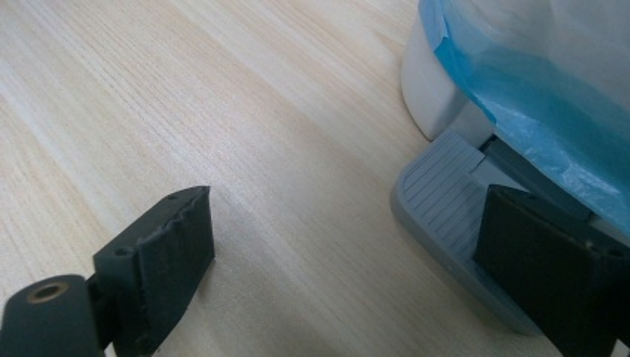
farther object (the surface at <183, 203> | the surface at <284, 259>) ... the surface at <284, 259>
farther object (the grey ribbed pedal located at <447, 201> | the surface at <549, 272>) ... the grey ribbed pedal located at <447, 201>
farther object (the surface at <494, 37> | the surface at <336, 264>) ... the surface at <336, 264>
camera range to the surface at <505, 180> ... 98 mm
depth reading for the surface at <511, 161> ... 97 mm
